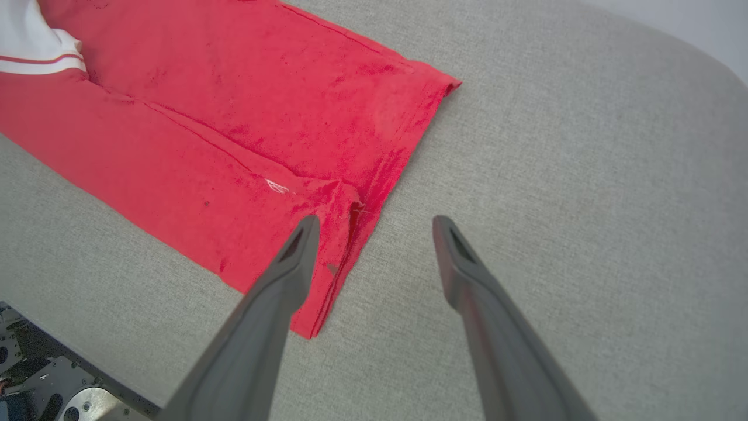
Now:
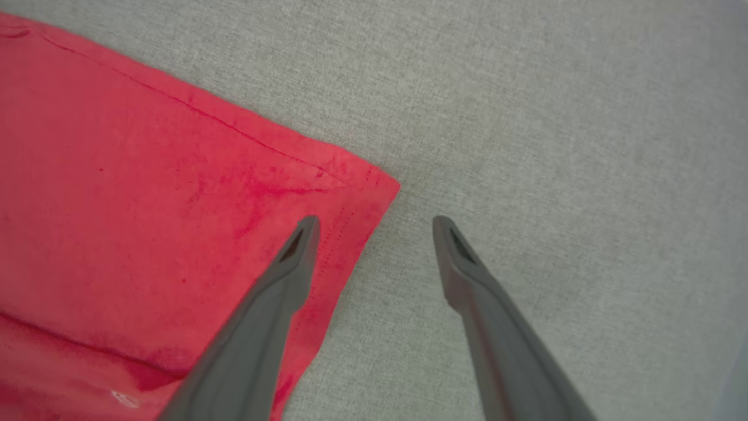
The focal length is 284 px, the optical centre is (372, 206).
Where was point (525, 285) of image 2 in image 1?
[551, 190]
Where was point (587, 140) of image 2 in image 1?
[579, 103]
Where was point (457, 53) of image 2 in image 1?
[489, 54]
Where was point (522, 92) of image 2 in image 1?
[531, 74]
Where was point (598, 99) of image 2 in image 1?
[582, 81]
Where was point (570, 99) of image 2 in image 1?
[563, 80]
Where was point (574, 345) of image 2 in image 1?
[598, 242]
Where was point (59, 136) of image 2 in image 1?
[247, 82]
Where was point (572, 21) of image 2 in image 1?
[558, 42]
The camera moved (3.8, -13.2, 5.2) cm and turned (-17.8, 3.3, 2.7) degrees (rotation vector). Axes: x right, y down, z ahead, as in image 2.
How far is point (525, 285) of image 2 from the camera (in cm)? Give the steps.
Match in image 1: (551, 190)
Lens distortion: small
Without the rotation = (551, 190) rotated by (17.8, -3.3, -2.7) degrees = (538, 90)
Parallax in y = 90 - 285 = -195 px
Pixels from centre = 90 - 206 = -116 px
Depth = (focal length * move down - pixels from centre * move ahead) / parallax = (284 * (-13.2) - (-116) * 5.2) / (-195) = (-3748.8 - (-603.2)) / (-195) = -3145.6 / (-195) = 16.1 cm
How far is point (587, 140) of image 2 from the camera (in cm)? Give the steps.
Match in image 1: (579, 103)
Lens distortion: small
Without the rotation = (579, 103) rotated by (17.8, -3.3, -2.7) degrees = (583, -18)
Parallax in y = -18 - 140 = -158 px
Pixels from centre = -18 - 206 = -224 px
Depth = (focal length * move down - pixels from centre * move ahead) / parallax = (284 * (-13.2) - (-224) * 5.2) / (-158) = (-3748.8 - (-1164.8)) / (-158) = -2584 / (-158) = 16.4 cm
